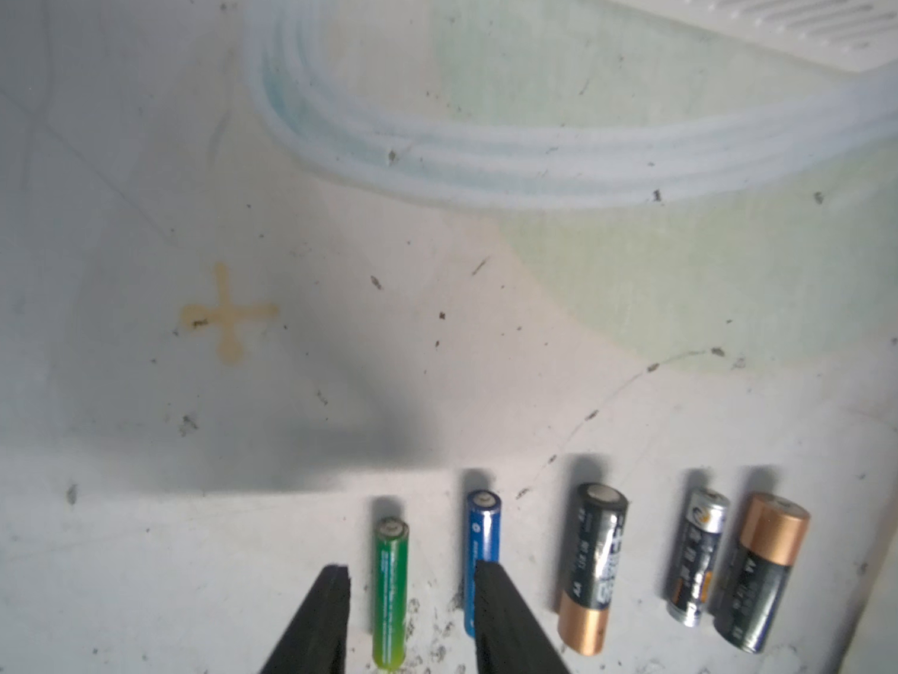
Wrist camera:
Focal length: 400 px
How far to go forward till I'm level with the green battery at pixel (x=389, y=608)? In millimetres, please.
8 mm along the approach axis.

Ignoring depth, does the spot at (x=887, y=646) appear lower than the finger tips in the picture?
Yes.

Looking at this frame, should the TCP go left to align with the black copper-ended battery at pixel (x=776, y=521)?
No

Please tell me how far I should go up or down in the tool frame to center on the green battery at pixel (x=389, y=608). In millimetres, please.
The gripper should go 29 mm down.

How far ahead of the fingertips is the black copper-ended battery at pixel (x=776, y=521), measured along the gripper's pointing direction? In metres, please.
0.025 m or so.

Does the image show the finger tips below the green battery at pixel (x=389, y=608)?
No.

